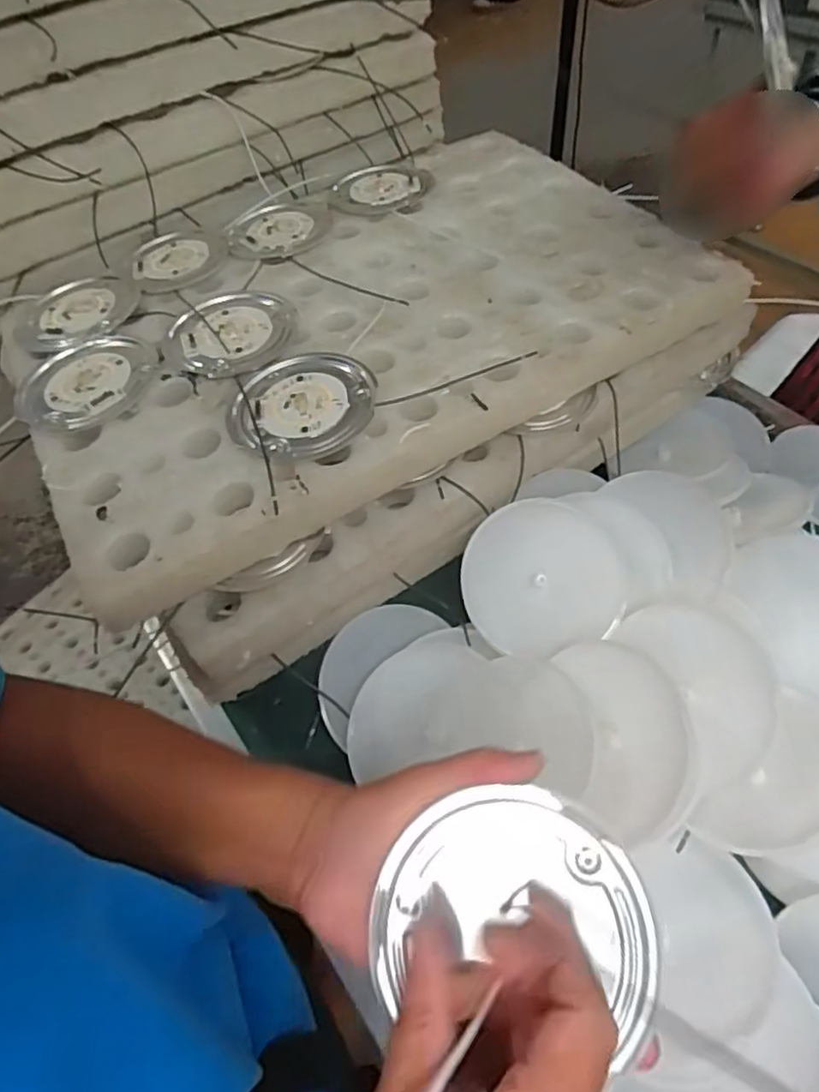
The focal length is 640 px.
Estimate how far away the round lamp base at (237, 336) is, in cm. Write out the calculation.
Edges: (167, 334), (290, 334)
Actual size ≈ 9.9 cm
Apparent size = 290 - 167 = 123 px
Distance from the camera = focal length · actual size / apparent size = 640 · 9.9 / 123 = 51.5 cm
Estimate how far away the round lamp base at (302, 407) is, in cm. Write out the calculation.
Edges: (230, 407), (375, 407)
Actual size ≈ 10.2 cm
Apparent size = 375 - 230 = 145 px
Distance from the camera = focal length · actual size / apparent size = 640 · 10.2 / 145 = 45.0 cm
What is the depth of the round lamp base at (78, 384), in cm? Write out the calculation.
Edges: (21, 419), (155, 352)
Actual size ≈ 11.5 cm
Apparent size = √((155 - 21)² + (419 - 352)²) = 150 px
Distance from the camera = focal length · actual size / apparent size = 640 · 11.5 / 150 = 49.1 cm
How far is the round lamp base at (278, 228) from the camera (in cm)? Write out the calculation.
Edges: (227, 243), (330, 217)
Actual size ≈ 10.2 cm
Apparent size = √((330 - 227)² + (243 - 217)²) = 106 px
Distance from the camera = focal length · actual size / apparent size = 640 · 10.2 / 106 = 61.6 cm
